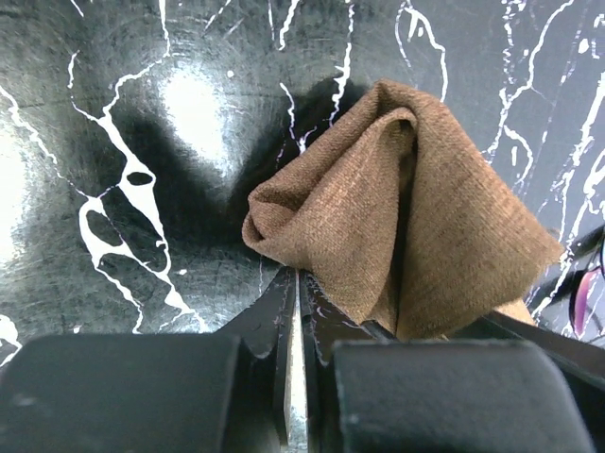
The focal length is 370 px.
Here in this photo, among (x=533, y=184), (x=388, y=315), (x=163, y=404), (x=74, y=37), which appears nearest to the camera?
(x=163, y=404)

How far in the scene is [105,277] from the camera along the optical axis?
12.3 cm

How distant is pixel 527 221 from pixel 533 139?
123mm

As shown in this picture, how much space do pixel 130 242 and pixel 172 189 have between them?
0.023 meters

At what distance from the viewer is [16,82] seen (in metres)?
0.093

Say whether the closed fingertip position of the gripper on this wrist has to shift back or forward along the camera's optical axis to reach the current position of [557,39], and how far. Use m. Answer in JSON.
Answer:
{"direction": "forward", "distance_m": 0.030}

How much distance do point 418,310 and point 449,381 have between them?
0.389 ft

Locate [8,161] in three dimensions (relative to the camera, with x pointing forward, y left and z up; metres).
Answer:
(0.098, 0.080, 0.018)

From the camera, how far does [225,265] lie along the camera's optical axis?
14.2 centimetres

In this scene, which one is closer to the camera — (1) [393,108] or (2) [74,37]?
(2) [74,37]

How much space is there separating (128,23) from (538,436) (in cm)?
12.1

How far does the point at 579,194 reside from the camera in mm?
249

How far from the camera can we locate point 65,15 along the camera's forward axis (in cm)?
9.2

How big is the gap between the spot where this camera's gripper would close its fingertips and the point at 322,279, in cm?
2.4

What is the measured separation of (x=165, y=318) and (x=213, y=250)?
0.032 meters

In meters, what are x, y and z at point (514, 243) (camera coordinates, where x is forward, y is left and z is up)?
(0.106, -0.061, -0.004)

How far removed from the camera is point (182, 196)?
0.124 meters

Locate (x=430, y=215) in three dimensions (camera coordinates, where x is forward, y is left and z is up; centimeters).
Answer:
(12.5, -4.3, 0.5)

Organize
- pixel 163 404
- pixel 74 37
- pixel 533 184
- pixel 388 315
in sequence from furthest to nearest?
pixel 533 184
pixel 388 315
pixel 74 37
pixel 163 404

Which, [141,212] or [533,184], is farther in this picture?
[533,184]

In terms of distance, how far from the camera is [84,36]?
96 millimetres

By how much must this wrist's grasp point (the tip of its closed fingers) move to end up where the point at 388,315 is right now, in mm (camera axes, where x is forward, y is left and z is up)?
(6, -38, -17)

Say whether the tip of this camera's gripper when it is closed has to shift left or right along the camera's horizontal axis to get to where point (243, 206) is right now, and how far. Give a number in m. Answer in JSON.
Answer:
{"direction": "left", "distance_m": 0.020}

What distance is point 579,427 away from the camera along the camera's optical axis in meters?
0.029

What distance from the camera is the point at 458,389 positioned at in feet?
0.102

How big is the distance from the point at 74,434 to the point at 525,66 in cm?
21.6

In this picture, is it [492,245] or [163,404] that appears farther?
[492,245]
